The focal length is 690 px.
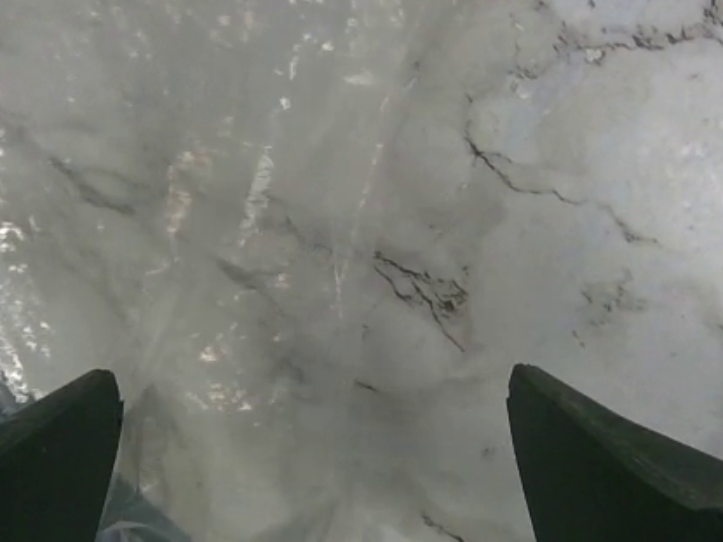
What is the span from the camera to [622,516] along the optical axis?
8.9cm

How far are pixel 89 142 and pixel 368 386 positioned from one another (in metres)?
0.106

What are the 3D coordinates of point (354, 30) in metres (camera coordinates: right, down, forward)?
(-0.002, -0.061, 0.176)

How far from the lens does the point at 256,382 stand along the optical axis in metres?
0.199

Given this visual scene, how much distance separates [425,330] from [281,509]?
0.239 ft

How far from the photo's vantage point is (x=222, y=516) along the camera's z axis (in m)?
0.210

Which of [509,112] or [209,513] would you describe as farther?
[209,513]

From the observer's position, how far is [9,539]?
0.096 m

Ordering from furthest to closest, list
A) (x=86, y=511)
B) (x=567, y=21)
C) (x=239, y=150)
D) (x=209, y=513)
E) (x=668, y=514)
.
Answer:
(x=209, y=513)
(x=239, y=150)
(x=567, y=21)
(x=86, y=511)
(x=668, y=514)

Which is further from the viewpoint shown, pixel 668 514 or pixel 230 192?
pixel 230 192

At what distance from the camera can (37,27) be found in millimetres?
191

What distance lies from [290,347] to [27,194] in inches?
3.60

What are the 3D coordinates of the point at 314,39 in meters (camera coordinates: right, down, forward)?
(-0.012, -0.060, 0.178)

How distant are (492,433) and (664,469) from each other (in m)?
0.105

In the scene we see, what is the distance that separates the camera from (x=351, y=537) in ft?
0.668

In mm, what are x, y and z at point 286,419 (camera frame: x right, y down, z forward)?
(-22, 44, 200)

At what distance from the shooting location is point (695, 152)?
168mm

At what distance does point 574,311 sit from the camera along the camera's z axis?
0.180 m

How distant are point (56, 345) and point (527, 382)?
0.485ft

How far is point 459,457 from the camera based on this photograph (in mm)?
193

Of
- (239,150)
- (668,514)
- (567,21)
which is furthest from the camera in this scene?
(239,150)

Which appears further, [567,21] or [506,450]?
[506,450]

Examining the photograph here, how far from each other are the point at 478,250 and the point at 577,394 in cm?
6.6
